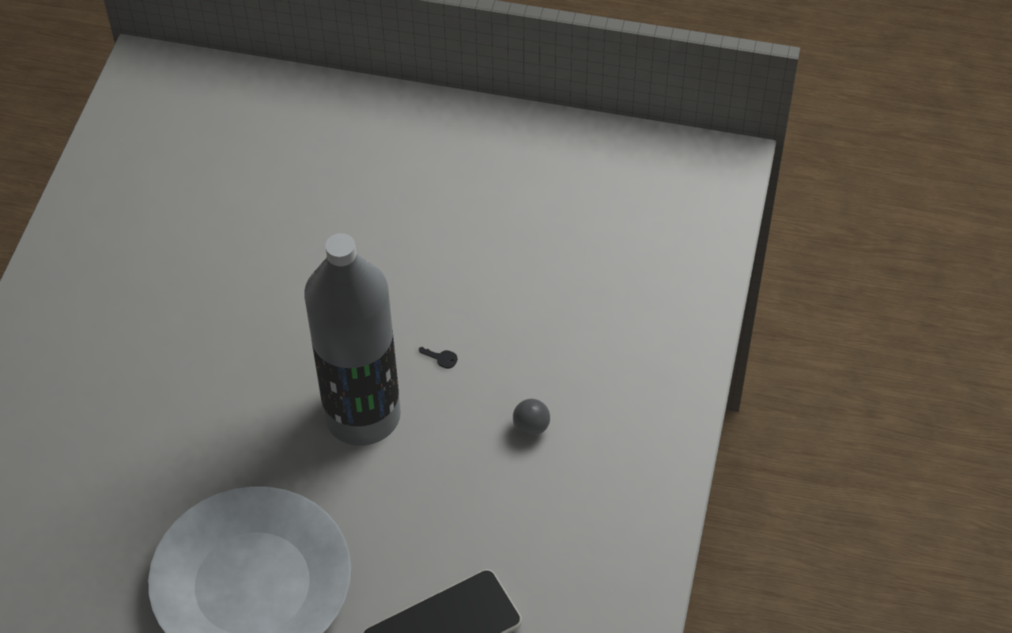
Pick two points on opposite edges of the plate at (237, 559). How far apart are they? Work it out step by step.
Actual size ≈ 21.1 cm
Edge pixels: (152, 559), (349, 559)
Apparent size = 349 − 152 = 197 px
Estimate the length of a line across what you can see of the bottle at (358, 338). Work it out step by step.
Actual size ≈ 8.5 cm
Edge pixels: (312, 345), (392, 333)
Apparent size = √((392 − 312)² + (345 − 333)²) = 81 px
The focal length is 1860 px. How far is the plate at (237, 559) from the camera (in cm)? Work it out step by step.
Depth = focal length × actual size / apparent size = 1860 × 21.1 / 197 = 199.2 cm
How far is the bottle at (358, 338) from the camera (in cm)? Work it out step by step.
Depth = focal length × actual size / apparent size = 1860 × 8.5 / 81 = 195.2 cm
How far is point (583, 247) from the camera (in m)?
2.265
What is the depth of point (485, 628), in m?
1.956
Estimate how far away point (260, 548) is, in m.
2.020
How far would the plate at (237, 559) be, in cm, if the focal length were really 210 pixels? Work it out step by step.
Depth = focal length × actual size / apparent size = 210 × 21.1 / 197 = 22.5 cm
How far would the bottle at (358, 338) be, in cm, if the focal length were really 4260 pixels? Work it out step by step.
Depth = focal length × actual size / apparent size = 4260 × 8.5 / 81 = 447.0 cm
